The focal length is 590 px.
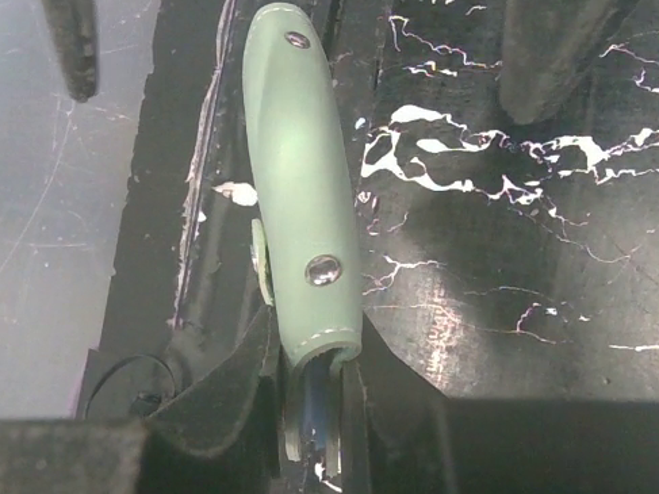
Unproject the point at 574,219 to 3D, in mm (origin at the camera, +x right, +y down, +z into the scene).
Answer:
(109, -12, 262)

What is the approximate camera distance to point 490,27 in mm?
282

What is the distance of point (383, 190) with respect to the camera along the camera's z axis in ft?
0.983

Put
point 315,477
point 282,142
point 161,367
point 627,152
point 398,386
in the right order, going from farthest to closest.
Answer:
point 161,367, point 315,477, point 627,152, point 282,142, point 398,386

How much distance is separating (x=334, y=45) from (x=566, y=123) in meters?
0.130

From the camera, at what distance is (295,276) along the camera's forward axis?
0.356 feet

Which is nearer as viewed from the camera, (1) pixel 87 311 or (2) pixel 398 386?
(2) pixel 398 386

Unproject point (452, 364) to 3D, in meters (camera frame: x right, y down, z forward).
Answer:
(0.059, 0.056, 0.280)

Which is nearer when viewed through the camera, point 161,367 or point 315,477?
point 315,477

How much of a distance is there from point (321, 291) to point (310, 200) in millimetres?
20

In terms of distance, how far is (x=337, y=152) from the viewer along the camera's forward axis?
12.6 centimetres

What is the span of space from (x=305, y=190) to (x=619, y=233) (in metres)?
0.188

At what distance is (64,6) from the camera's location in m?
0.085

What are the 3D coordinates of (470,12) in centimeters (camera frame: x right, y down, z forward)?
(6.9, -11.4, 28.6)

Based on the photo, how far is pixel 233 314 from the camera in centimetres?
33.6

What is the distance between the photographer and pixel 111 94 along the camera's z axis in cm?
38.0

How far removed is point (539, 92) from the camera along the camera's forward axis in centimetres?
12.6

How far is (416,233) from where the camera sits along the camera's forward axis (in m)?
0.292

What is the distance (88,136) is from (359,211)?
20.1cm

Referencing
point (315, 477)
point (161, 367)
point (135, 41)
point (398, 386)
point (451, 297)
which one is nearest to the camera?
point (398, 386)

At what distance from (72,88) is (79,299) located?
31.5 centimetres

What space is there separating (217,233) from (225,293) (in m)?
0.035

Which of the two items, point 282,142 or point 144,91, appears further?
point 144,91
